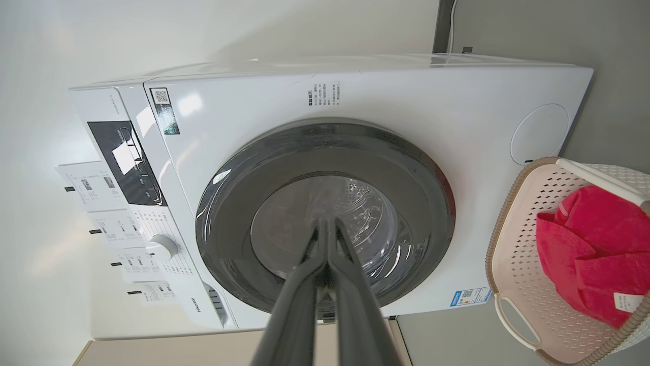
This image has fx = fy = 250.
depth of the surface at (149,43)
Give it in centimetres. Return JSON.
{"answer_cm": 64.5}
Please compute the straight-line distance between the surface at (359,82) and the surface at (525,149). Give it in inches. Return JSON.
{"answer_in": 12.6}
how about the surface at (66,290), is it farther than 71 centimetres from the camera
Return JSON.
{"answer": true}
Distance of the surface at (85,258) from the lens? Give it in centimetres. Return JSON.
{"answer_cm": 93.1}
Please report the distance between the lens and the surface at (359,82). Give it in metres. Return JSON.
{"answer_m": 0.345}
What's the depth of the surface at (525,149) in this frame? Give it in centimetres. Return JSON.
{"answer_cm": 42.1}
